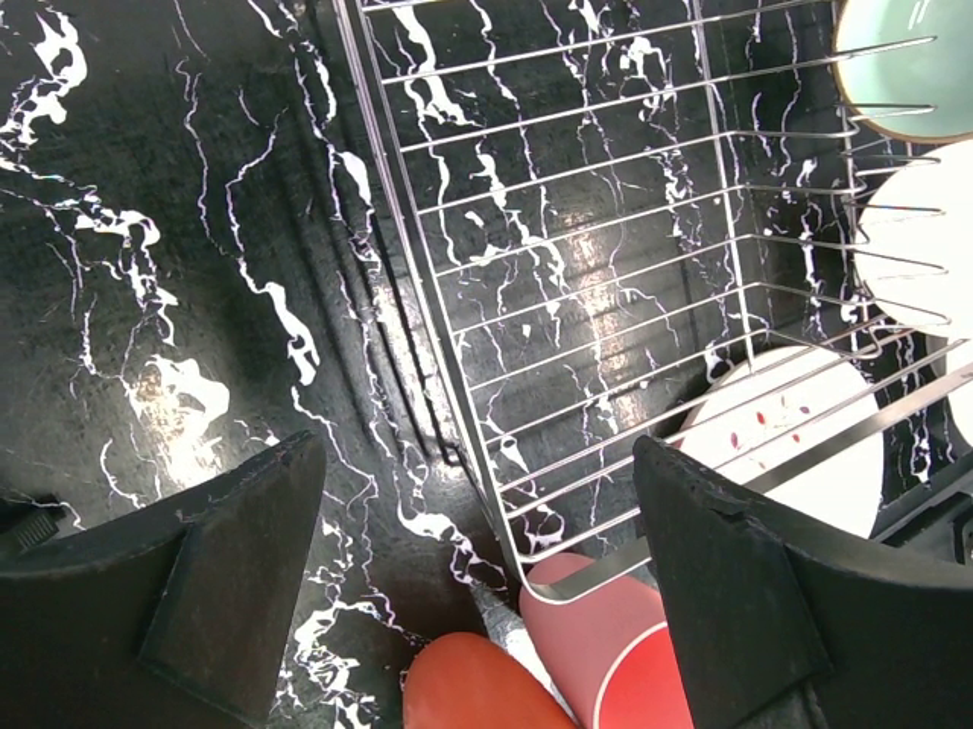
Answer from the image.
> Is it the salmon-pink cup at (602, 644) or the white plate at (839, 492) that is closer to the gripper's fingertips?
The salmon-pink cup
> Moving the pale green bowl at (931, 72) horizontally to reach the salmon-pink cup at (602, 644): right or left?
Left
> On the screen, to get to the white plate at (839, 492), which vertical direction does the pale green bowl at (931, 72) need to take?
Down
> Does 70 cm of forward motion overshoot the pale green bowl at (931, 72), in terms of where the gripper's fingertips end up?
Yes
